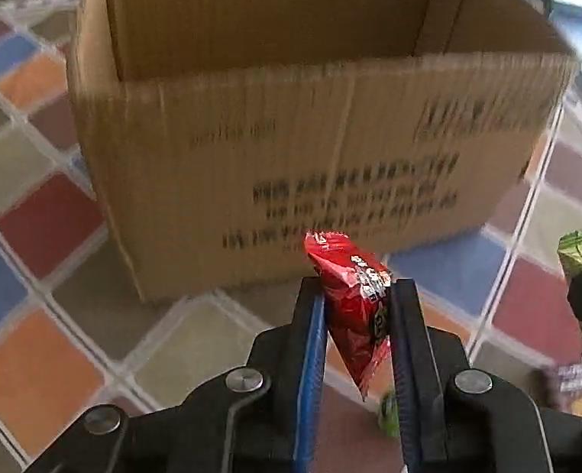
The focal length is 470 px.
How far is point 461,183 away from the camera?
24.0 centimetres

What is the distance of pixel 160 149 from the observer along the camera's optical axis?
0.543ft

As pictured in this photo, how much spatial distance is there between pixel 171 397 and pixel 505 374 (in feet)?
0.615

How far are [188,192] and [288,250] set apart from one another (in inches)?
3.03

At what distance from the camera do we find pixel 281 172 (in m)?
0.194

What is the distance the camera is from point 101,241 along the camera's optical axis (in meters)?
0.285

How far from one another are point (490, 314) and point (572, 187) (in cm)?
15.7

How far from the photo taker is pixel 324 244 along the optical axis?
123mm

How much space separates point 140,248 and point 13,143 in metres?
0.208

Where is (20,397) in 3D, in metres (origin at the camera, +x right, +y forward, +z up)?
(-0.154, 0.222, -0.094)

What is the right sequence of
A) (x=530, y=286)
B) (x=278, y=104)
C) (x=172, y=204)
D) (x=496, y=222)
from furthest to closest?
(x=496, y=222) > (x=530, y=286) > (x=172, y=204) > (x=278, y=104)

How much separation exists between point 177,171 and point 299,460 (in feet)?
0.422

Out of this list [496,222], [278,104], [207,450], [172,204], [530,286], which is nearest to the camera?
[207,450]

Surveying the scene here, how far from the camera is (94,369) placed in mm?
238

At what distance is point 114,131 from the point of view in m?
0.153

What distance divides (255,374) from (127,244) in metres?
0.139

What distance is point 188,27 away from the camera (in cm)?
27.1

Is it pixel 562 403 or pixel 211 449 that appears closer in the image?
pixel 211 449

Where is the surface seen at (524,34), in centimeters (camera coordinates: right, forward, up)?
(13.0, 22.2, 11.2)

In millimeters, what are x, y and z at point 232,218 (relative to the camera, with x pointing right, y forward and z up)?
(-27, 213, 8)

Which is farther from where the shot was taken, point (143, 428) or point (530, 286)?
point (530, 286)

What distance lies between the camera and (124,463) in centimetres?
7.1

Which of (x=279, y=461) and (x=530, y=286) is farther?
(x=530, y=286)
